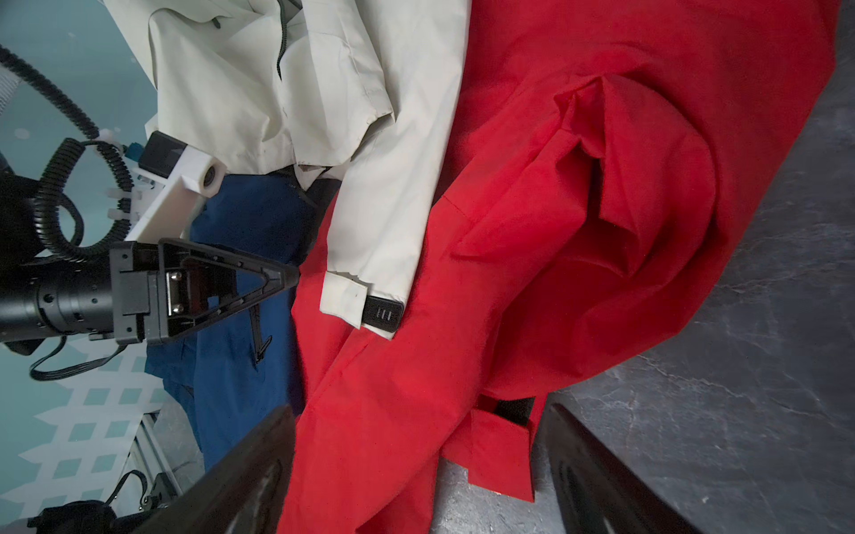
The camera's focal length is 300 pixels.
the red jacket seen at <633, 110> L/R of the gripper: Right
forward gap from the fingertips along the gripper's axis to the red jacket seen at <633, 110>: 8.7 cm
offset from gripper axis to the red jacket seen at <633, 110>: Right 9.5 cm; up 8.4 cm
